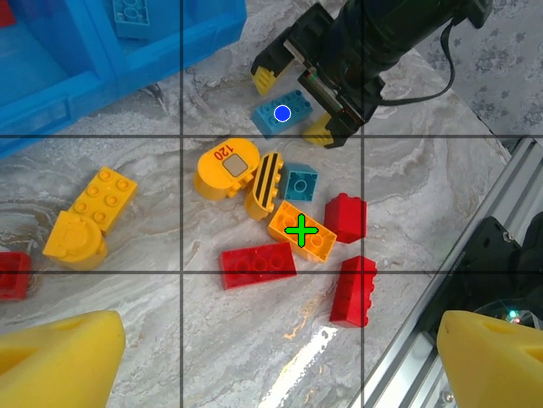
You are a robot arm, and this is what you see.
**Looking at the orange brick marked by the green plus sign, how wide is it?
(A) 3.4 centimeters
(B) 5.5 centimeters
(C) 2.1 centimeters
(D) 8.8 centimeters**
(A)

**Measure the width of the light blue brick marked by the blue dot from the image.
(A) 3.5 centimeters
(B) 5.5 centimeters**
(A)

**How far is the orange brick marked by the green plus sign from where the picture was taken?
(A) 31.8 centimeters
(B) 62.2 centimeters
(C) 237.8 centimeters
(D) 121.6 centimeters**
(A)

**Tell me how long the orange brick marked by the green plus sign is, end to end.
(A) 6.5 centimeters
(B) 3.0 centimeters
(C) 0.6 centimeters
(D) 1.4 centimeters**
(A)

